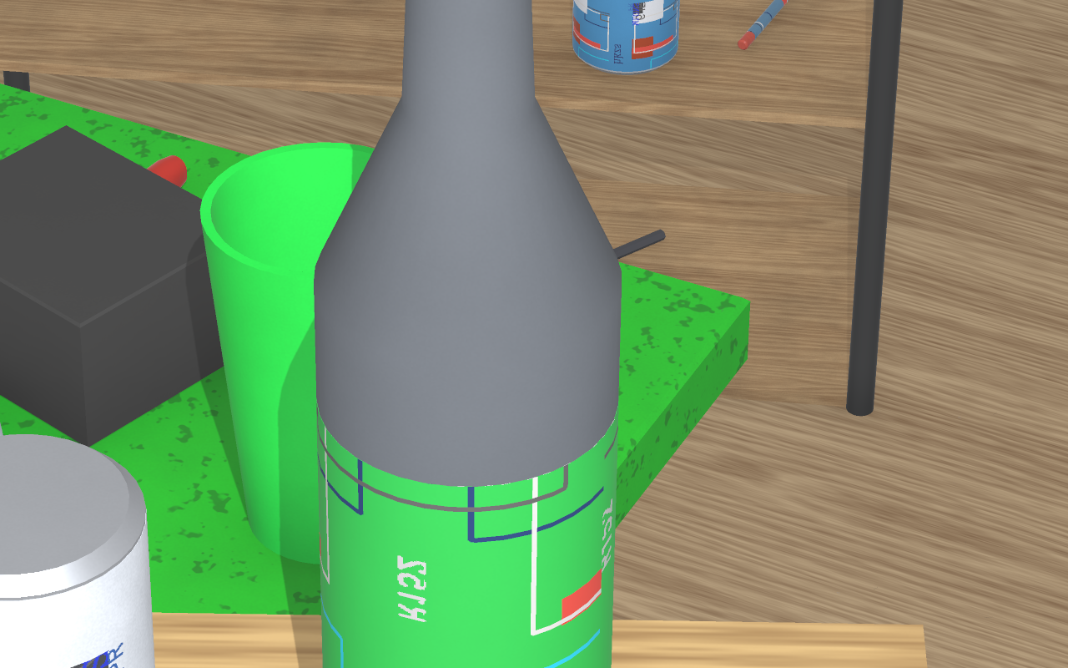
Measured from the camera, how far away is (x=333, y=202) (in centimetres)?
122.0

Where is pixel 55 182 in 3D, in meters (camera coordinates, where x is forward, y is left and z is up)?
(1.310, 0.151, 0.048)

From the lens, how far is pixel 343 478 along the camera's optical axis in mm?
1030

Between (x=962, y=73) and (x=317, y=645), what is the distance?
1.85m

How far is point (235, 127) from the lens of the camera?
2.92 metres

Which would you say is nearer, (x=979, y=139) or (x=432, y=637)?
(x=432, y=637)

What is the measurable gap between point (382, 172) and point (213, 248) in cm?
18.9

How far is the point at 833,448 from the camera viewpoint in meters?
2.62

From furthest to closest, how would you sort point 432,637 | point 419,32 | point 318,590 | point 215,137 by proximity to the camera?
point 215,137
point 318,590
point 432,637
point 419,32

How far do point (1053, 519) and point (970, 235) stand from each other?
0.31m

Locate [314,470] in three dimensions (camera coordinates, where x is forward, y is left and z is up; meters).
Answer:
(1.205, 0.064, -0.040)

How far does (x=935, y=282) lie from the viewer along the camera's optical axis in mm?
2772

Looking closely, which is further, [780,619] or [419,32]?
[780,619]

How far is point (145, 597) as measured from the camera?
3.480 ft

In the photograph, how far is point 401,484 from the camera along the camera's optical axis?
1.02m

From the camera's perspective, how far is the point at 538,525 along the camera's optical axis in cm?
102.5

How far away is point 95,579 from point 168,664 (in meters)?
0.16
